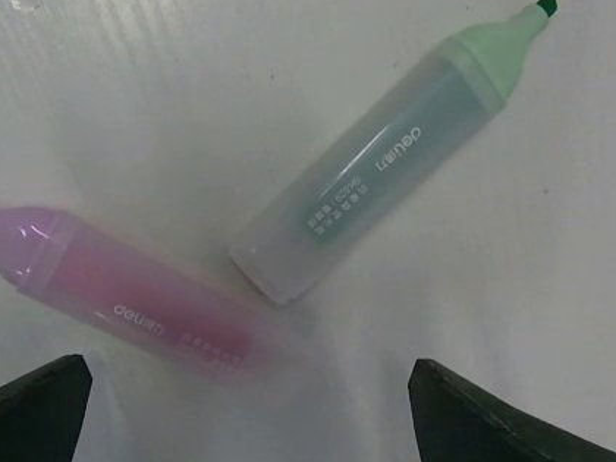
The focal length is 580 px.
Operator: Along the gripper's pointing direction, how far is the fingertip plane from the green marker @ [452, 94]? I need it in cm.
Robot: Roughly 4.9 cm
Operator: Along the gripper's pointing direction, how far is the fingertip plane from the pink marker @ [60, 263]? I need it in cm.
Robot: Roughly 1.6 cm
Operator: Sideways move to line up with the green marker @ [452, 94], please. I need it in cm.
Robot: 5.1 cm to the right
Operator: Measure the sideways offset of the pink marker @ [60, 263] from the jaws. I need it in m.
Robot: 0.046 m to the left
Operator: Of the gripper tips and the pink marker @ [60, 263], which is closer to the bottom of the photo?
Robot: The gripper tips
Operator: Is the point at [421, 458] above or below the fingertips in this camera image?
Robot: Below
